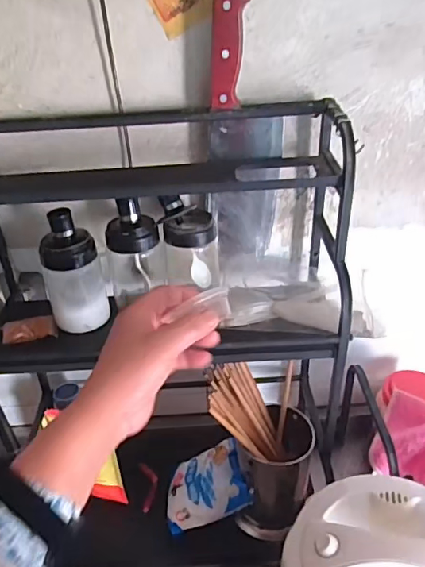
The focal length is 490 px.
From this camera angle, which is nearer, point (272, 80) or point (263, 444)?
point (272, 80)

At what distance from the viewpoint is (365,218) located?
62.7cm

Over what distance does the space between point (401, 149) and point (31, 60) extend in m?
0.422

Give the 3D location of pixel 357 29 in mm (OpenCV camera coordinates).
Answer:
(147, -258, 517)

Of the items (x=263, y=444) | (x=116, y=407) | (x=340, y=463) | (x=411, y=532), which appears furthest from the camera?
(x=340, y=463)

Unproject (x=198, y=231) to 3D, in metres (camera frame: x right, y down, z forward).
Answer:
(-0.015, -0.057, 0.550)

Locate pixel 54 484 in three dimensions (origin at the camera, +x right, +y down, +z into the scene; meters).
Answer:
(-0.106, 0.135, 0.325)

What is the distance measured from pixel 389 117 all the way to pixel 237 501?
0.509 meters

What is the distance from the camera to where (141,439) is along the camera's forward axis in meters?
0.848

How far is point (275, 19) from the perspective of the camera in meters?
0.508

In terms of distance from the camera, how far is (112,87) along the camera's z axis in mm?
524

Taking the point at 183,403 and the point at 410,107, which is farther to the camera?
the point at 183,403

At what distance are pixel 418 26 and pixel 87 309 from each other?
455 millimetres

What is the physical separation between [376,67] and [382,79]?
0.014 meters

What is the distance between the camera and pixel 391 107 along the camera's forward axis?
56.1 cm

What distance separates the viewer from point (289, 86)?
1.774 feet

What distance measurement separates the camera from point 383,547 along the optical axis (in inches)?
18.45

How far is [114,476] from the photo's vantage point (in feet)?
2.245

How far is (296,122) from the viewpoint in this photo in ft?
1.856

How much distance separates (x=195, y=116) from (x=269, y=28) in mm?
113

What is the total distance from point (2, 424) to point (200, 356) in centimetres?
28.5

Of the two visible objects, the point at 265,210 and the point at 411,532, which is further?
the point at 265,210

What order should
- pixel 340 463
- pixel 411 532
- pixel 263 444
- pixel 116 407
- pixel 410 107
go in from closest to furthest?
pixel 116 407
pixel 411 532
pixel 410 107
pixel 263 444
pixel 340 463
